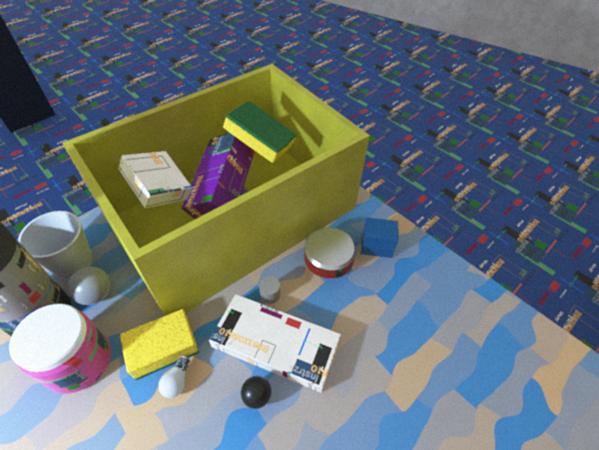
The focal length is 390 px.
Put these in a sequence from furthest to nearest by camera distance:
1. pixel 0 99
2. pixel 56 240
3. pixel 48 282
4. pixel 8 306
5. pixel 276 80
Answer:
pixel 0 99 → pixel 276 80 → pixel 56 240 → pixel 48 282 → pixel 8 306

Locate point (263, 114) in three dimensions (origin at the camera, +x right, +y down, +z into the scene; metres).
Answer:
(-0.060, -0.183, 0.652)

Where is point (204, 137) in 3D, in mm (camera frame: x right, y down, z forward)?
(-176, -162, 724)

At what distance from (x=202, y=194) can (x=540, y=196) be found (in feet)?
5.89

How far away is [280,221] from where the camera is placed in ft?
1.97

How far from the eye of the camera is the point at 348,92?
7.715ft

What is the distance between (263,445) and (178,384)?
132mm

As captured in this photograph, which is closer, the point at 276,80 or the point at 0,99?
the point at 276,80

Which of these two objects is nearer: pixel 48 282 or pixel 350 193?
pixel 48 282

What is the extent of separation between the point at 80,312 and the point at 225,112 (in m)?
0.41

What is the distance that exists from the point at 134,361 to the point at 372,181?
1.53 meters

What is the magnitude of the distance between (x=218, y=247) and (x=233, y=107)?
0.31 metres

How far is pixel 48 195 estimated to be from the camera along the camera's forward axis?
1786 millimetres

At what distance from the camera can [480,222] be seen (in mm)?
1734

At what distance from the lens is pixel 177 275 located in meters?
0.52

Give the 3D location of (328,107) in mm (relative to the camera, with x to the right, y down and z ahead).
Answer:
(49, -194, 646)

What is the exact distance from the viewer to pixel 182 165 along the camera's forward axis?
2.406 ft

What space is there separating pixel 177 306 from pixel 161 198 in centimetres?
15.8

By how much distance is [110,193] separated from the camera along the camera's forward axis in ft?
2.21

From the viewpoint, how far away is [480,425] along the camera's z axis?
506mm

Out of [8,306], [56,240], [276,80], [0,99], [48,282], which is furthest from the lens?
[0,99]

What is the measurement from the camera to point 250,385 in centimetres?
49.4
